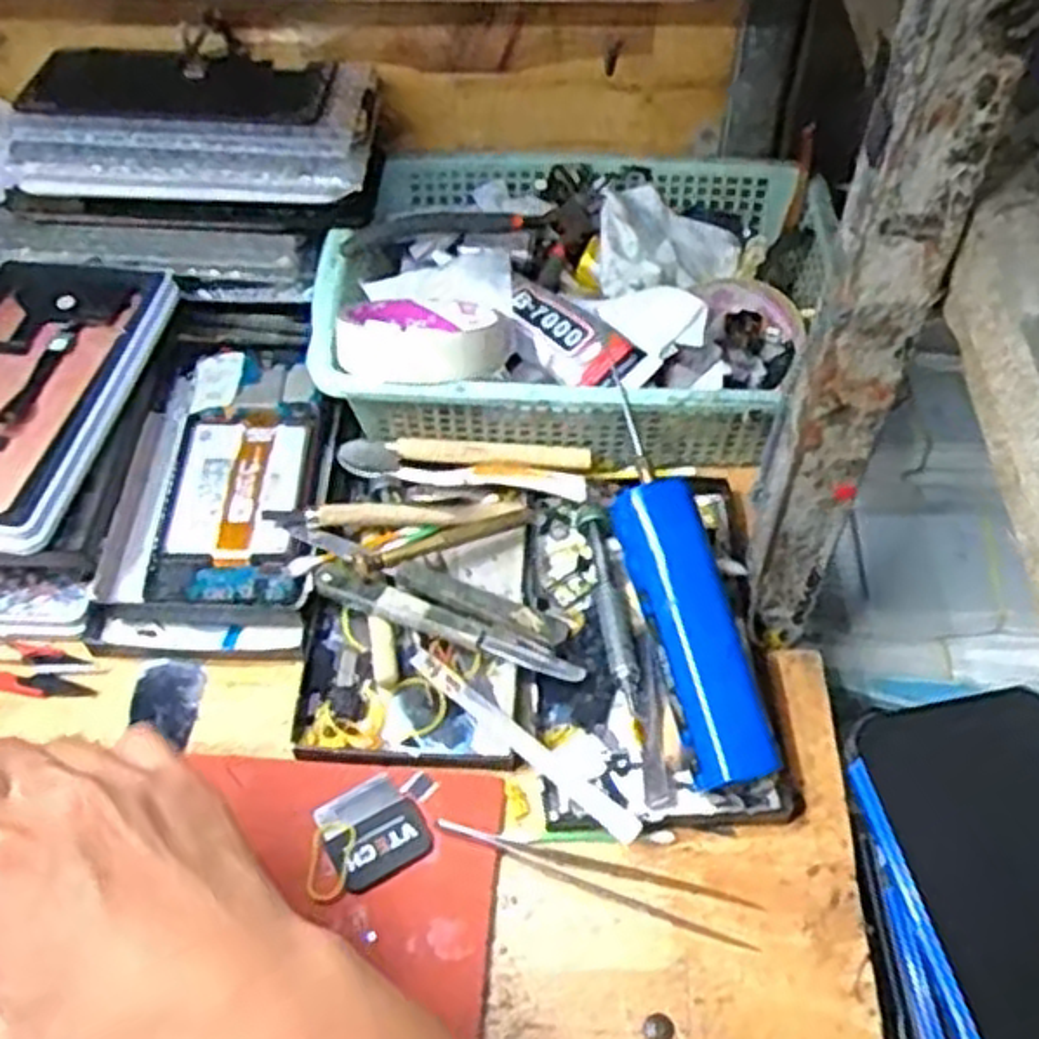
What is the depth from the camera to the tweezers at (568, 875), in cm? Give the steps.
Edges: (436, 822), (757, 950)
Physical size across the line of sight ≈ 14.3 cm
Size in pixels = √((757 − 436)² + (950 − 822)²) = 346 px
Focal length ≈ 1060 px
Depth = focal length × physical size ÷ size in pixels = 1060 × 14.3 ÷ 346 = 43.8 cm
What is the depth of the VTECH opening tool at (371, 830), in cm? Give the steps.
Edges: (311, 855), (436, 786)
Physical size across the line of sight ≈ 6.0 cm
Size in pixels = √((436 − 311)² + (855 − 786)²) = 143 px
Depth = focal length × physical size ÷ size in pixels = 1060 × 6.0 ÷ 143 = 44.5 cm
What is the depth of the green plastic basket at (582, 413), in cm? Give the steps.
Edges: (308, 363), (780, 396)
Physical size across the line of sight ≈ 26.3 cm
Size in pixels = √((780 − 308)² + (396 − 363)²) = 473 px
Depth = focal length × physical size ÷ size in pixels = 1060 × 26.3 ÷ 473 = 58.9 cm
